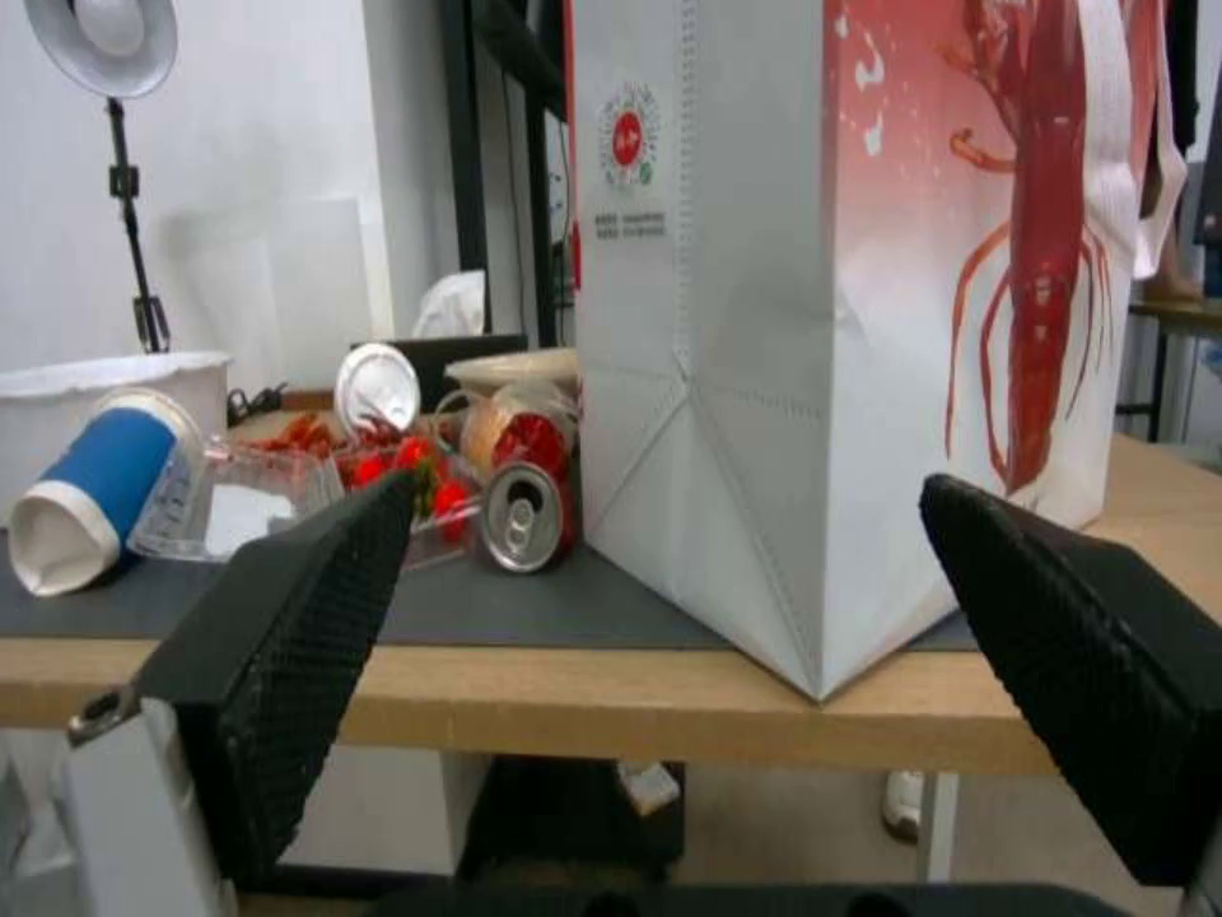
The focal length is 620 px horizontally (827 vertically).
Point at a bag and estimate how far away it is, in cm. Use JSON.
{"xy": [859, 208], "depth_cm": 21.3}
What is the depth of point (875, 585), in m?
0.242
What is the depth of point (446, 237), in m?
1.069
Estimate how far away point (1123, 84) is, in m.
0.290
